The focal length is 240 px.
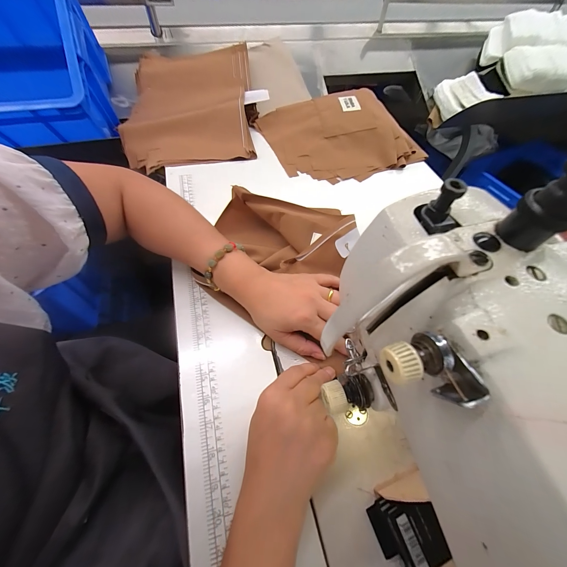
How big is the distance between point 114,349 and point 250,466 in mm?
306

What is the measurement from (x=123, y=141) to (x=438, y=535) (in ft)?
2.50

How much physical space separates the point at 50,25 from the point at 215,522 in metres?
0.97

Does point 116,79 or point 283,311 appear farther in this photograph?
point 116,79

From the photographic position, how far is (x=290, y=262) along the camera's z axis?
13.79 inches

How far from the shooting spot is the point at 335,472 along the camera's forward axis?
245 mm

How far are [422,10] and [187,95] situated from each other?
0.85 m

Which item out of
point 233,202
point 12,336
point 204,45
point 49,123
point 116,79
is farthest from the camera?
point 204,45

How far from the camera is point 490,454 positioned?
86 millimetres

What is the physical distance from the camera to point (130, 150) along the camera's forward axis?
50.4 centimetres

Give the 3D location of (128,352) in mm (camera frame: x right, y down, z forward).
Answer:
(-244, 108, 383)

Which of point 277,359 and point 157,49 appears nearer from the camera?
point 277,359

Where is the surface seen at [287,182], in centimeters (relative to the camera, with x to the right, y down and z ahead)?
(0.8, -20.4, 49.5)

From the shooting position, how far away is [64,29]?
441 millimetres

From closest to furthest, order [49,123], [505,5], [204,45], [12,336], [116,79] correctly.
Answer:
[12,336], [49,123], [116,79], [204,45], [505,5]

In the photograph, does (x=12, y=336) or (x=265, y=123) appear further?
(x=265, y=123)

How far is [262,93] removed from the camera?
64.6 centimetres

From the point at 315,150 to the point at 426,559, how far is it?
0.59 m

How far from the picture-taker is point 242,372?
29.1cm

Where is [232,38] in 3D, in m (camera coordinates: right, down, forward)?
(-0.156, -0.754, 0.751)

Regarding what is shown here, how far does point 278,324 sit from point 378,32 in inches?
42.43

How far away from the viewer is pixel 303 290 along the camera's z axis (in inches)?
11.32

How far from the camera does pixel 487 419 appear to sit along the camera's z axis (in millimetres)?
87
